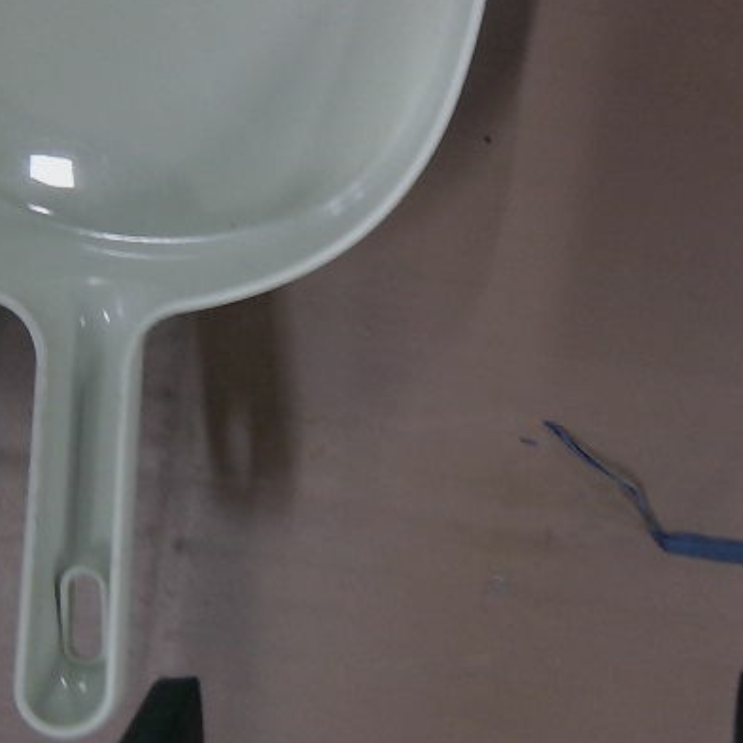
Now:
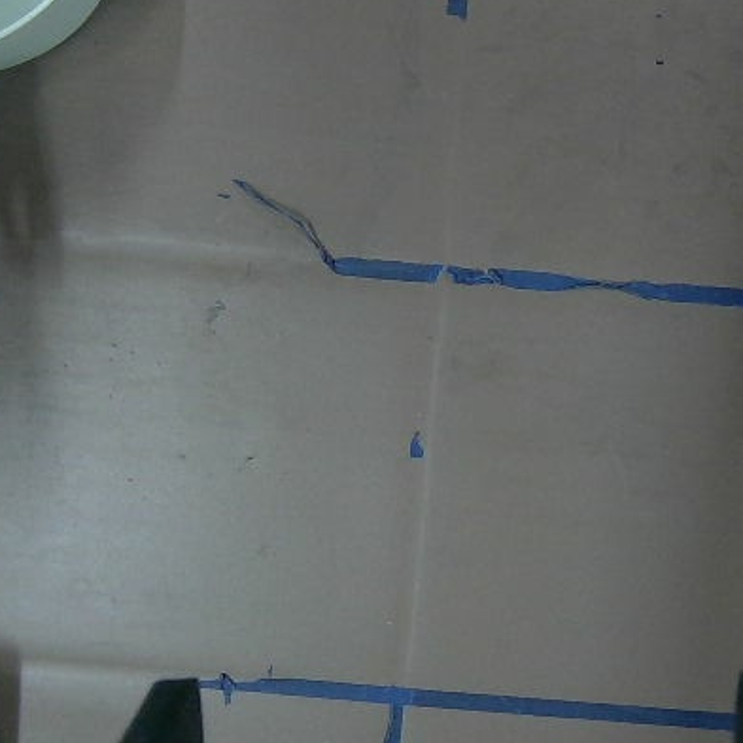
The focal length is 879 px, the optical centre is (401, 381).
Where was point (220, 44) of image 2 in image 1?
[551, 235]
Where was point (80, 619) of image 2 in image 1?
out of view
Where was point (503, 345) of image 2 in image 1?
out of view
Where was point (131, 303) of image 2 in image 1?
[383, 569]
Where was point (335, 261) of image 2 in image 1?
[666, 536]
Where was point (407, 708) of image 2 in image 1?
out of view
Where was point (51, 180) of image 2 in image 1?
[289, 402]
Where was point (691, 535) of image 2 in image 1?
out of view
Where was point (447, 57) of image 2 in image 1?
out of view
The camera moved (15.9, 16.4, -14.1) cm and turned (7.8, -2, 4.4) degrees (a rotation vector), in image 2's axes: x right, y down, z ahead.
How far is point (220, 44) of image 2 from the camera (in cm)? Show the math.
Same point in image 1: (551, 235)
Lens distortion: small
Corrected for the turn = (551, 235) rotated by (-7.8, 2, -4.4) degrees = (573, 343)
Parallax in x = 573 - 220 = 353 px
Pixels from centre = 573 - 401 = 172 px
Depth = (focal length * move right - pixels from centre * move ahead) / parallax = (879 * 15.9 - 172 * (-14.1)) / 353 = (13976.1 - (-2425.2)) / 353 = 16401.3 / 353 = 46.5 cm
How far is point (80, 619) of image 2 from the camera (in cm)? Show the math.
Same point in image 1: out of view, so can't triangulate
Estimated depth ~ 49.5 cm
